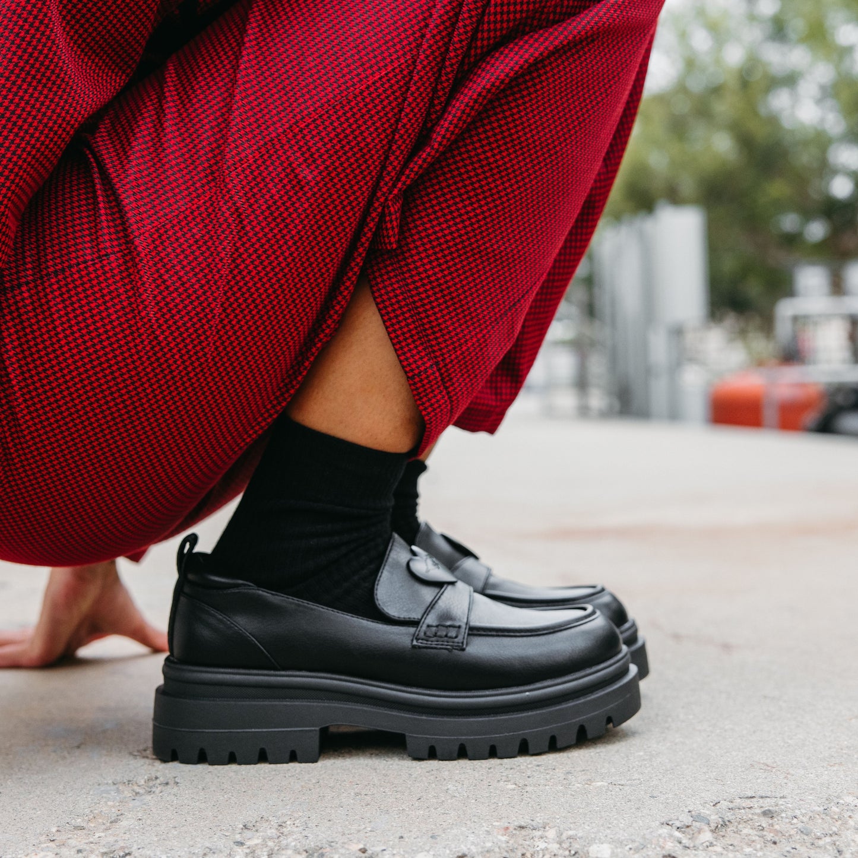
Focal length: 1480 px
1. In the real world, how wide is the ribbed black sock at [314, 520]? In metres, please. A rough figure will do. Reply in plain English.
Just about 0.09 m.
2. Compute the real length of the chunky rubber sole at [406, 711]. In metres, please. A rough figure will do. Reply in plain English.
0.28 m or so.
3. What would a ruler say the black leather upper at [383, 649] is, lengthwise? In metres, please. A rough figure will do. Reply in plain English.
Approximately 0.26 m.
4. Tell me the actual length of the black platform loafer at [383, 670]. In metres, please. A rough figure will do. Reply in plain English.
It's about 0.27 m long.
